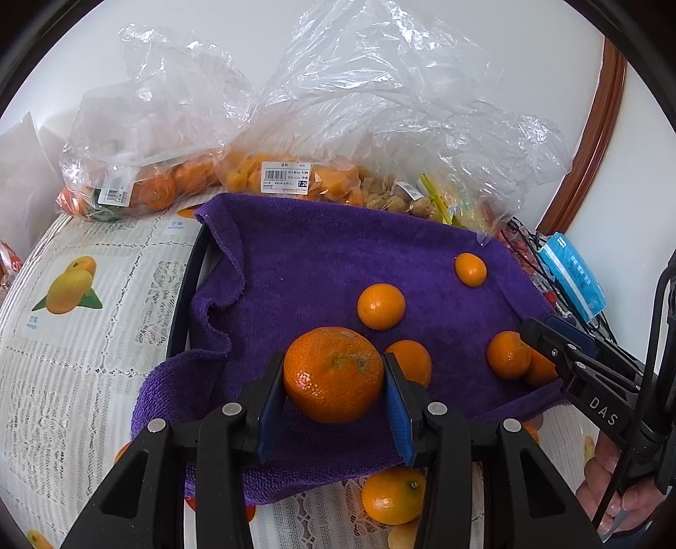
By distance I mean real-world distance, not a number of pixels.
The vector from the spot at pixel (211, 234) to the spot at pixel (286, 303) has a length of 8 centimeters.
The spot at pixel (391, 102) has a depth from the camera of 19 centimeters.
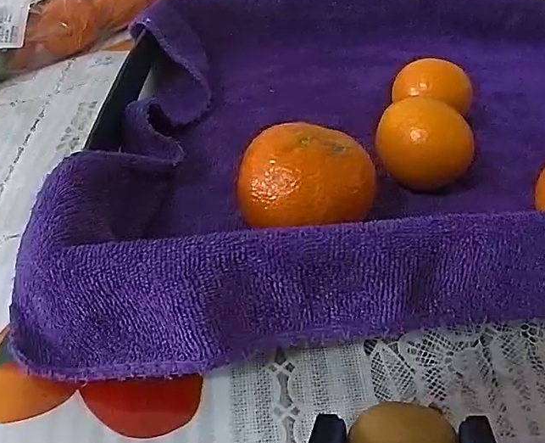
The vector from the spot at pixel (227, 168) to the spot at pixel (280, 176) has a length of 6 centimeters.
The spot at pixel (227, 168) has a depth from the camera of 20 centimeters.
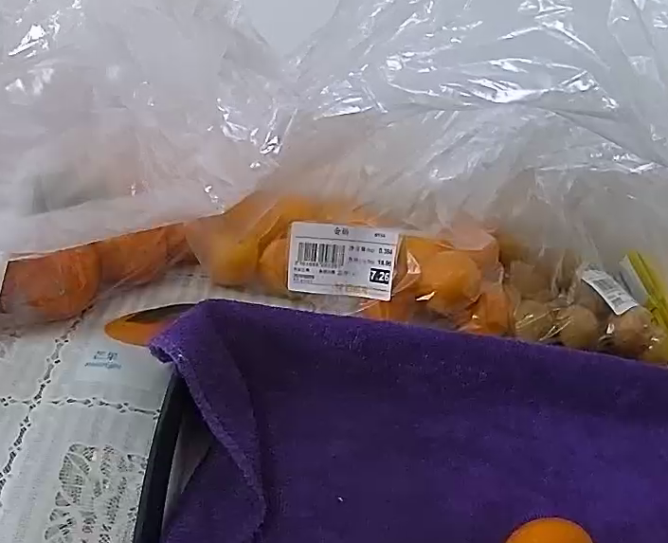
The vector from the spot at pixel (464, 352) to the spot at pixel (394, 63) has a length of 13 centimeters.
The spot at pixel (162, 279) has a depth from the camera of 31 centimeters.
